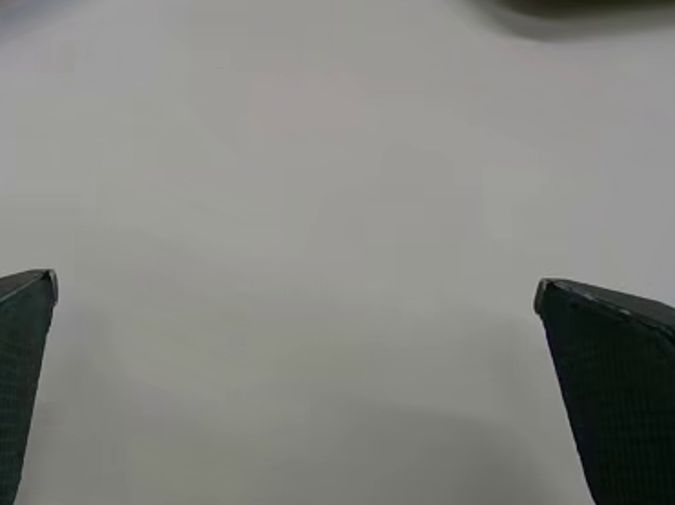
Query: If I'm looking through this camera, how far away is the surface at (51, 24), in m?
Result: 0.206 metres
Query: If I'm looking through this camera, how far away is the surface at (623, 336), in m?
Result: 0.083 metres
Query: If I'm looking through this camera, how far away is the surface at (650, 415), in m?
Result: 0.078 metres
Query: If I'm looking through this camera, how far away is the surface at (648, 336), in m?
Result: 0.079 metres
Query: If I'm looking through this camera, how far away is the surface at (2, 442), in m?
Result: 0.077 metres
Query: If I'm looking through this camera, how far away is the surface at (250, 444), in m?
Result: 0.105 metres
